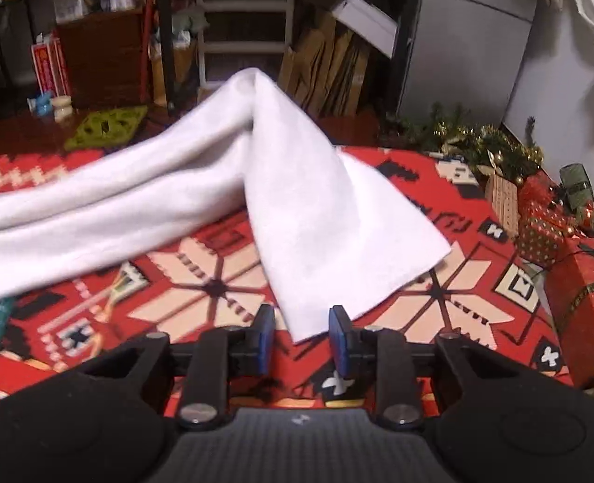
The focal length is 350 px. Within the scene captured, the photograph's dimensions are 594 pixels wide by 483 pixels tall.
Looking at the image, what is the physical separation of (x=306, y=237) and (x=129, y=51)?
1555 millimetres

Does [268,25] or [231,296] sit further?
[268,25]

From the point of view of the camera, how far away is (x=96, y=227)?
7.47 inches

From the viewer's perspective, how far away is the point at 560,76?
929 mm

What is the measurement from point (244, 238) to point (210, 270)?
3.2 cm

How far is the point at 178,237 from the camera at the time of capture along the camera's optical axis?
0.205 meters

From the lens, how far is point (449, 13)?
38.54 inches

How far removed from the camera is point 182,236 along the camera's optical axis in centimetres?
20.7

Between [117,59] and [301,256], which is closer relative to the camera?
[301,256]

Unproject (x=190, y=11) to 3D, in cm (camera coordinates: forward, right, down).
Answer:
(123.7, -47.7, -101.3)

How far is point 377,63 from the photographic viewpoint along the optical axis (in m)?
1.302

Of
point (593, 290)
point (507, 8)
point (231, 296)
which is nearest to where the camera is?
point (231, 296)

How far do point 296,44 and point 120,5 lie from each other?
832mm

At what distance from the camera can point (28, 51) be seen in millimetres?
1483

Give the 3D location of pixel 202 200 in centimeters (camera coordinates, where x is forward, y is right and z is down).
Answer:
(20.6, -5.8, -2.5)

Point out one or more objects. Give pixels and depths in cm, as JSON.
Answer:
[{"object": "blanket", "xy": [202, 281], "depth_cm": 18.6}, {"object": "small tinsel tree", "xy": [481, 137], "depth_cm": 114.9}]

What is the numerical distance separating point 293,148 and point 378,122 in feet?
4.274

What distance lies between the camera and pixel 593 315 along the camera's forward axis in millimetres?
547
